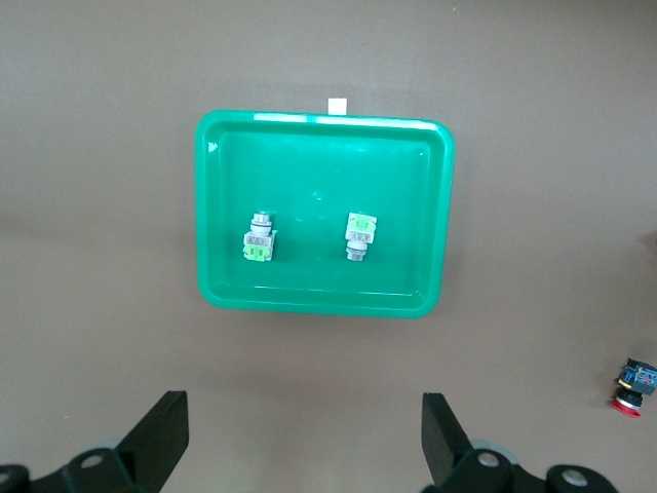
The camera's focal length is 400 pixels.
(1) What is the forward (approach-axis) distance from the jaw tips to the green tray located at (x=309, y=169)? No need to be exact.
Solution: about 391 millimeters
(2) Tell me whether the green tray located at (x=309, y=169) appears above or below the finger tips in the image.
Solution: above
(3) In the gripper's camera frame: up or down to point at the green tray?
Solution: up
